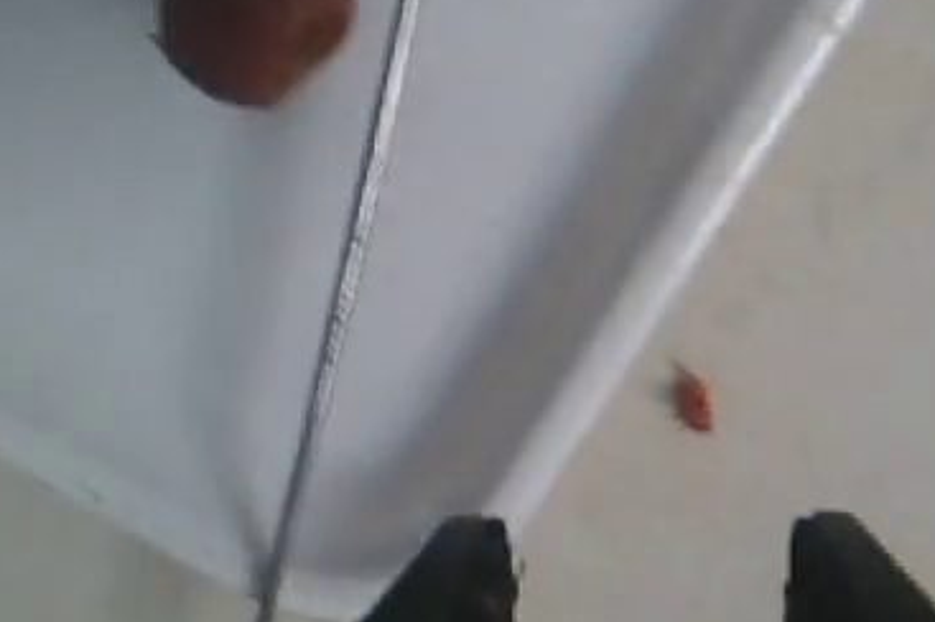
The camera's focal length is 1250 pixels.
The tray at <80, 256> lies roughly 11 cm from the fingertips.
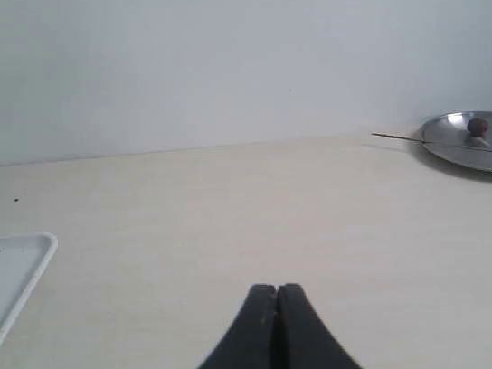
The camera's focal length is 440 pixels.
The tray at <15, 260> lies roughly 45 cm from the fingertips.
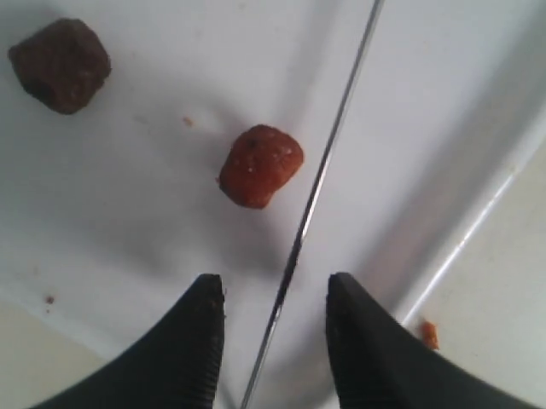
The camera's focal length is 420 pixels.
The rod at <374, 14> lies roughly 9 cm from the fingertips.
